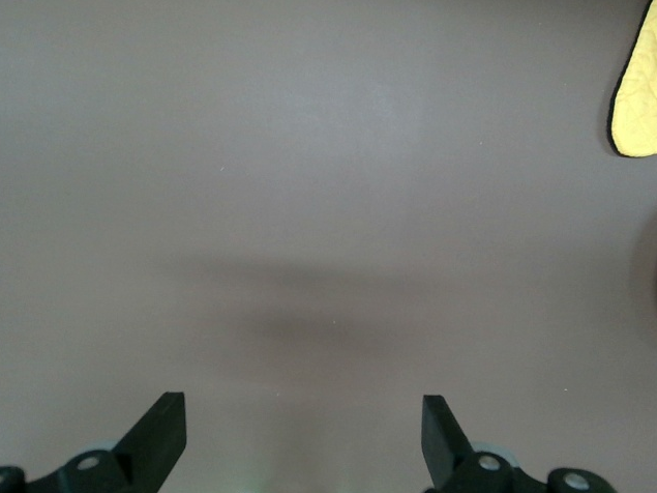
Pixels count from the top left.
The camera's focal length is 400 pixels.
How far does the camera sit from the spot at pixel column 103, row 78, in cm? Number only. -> 55.7
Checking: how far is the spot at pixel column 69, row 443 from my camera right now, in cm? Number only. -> 64.8
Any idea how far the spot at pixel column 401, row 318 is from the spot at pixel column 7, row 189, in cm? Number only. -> 61.1
